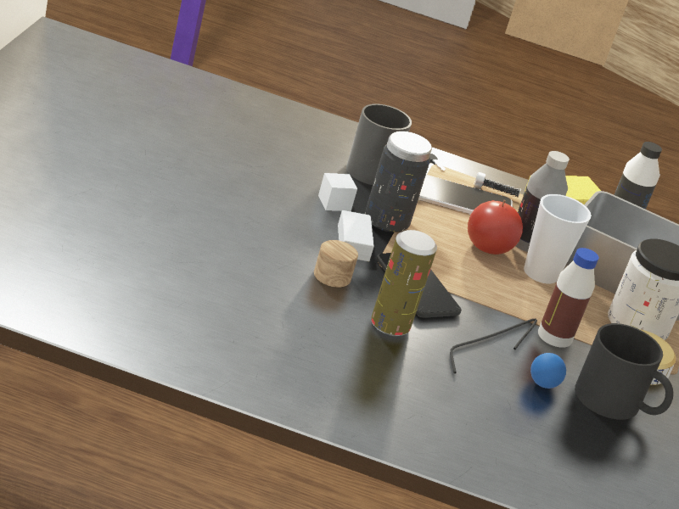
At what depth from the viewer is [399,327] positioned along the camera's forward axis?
1.831m

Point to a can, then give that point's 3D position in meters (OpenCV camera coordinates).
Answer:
(403,282), at (0.080, 0.035, 1.795)

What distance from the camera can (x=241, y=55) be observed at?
170.19 inches

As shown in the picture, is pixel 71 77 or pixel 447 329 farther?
pixel 71 77

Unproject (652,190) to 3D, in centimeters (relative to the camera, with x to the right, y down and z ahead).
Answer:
(48.0, -9.8, 221.0)

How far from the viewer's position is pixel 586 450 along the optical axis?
174.0cm

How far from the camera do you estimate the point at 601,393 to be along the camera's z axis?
5.889 feet

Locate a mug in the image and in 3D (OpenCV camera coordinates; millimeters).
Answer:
(619,377), at (345, 152, 1776)

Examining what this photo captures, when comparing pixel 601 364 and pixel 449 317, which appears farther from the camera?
pixel 449 317

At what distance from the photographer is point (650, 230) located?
2.138 m

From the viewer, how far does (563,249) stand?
2.005 m

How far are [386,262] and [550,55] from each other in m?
3.093

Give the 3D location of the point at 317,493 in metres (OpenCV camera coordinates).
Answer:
(-0.043, 0.460, 2.770)

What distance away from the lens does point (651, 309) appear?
193.6 cm

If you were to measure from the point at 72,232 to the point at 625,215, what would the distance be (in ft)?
2.702

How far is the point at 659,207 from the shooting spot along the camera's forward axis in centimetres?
414.9

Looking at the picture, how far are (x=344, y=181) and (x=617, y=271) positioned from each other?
1.346ft

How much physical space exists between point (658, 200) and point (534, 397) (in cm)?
249.6

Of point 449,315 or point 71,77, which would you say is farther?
point 71,77
